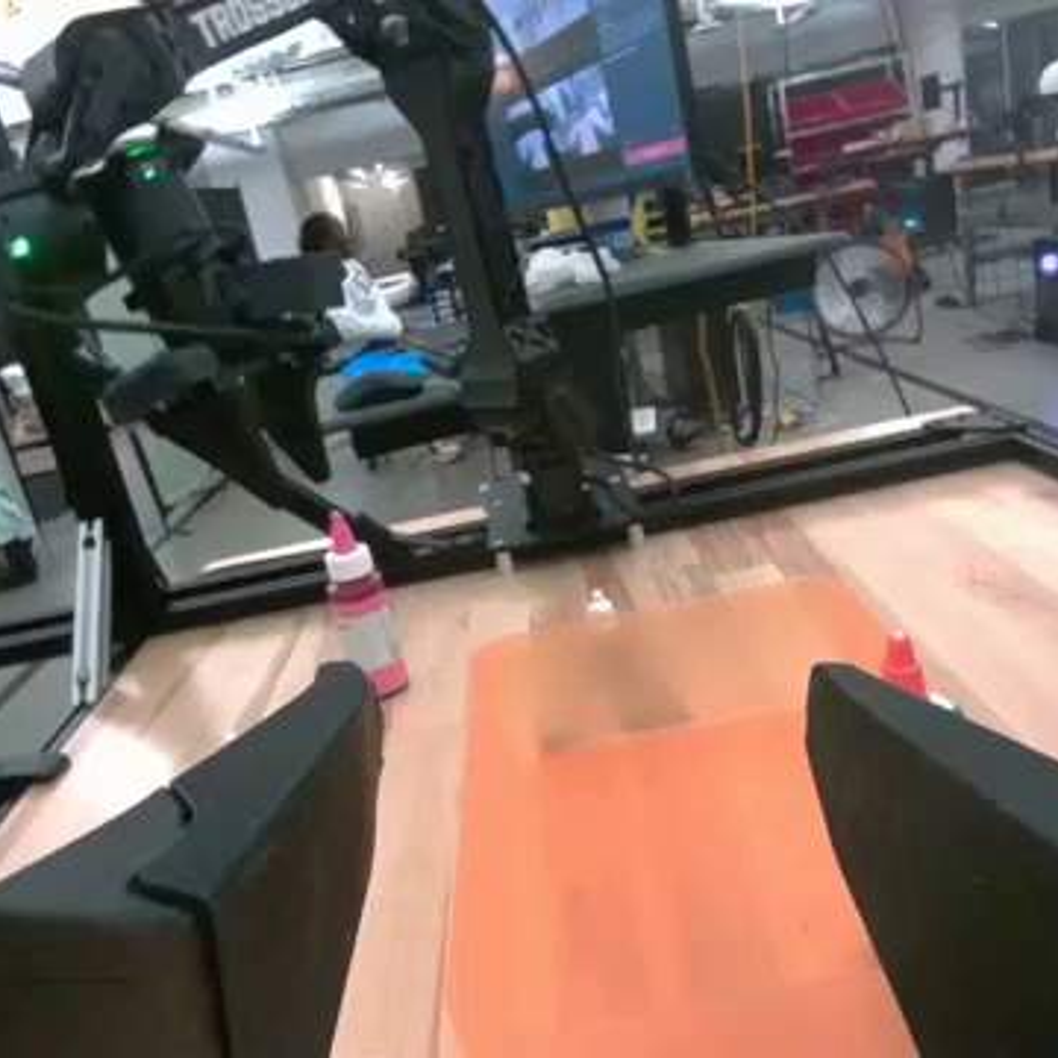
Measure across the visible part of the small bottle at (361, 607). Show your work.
True size ≈ 11.8 cm
Opposite edges: (332, 513), (389, 695)
Size in pixels = √((389 − 332)² + (695 − 513)²) = 191 px
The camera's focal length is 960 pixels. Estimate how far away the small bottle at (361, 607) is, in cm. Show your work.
Depth = focal length × true size ÷ size in pixels = 960 × 11.8 ÷ 191 = 59.3 cm
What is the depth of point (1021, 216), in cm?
447.1
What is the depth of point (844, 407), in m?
3.789
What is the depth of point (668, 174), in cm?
114.1
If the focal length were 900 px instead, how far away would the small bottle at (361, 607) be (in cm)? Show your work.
Depth = focal length × true size ÷ size in pixels = 900 × 11.8 ÷ 191 = 55.6 cm
